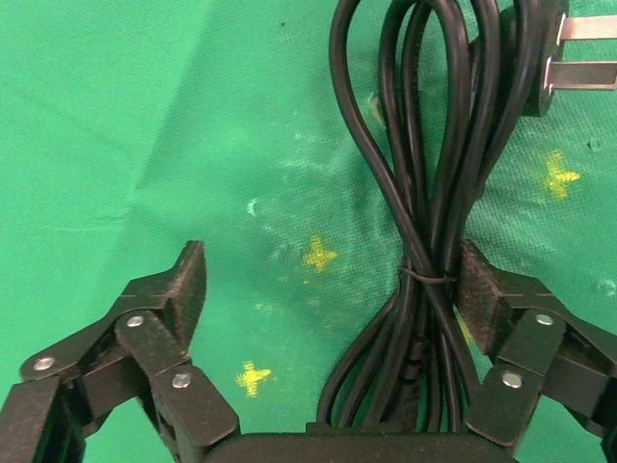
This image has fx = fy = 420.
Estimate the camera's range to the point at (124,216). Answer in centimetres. Approximately 18.9 cm.
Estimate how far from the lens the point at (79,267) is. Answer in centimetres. Approximately 19.7 cm.
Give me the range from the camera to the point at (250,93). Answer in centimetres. Approximately 17.0 cm.
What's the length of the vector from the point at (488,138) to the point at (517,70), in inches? Approximately 0.8 in.
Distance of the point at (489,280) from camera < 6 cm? No.
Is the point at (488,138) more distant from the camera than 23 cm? No.
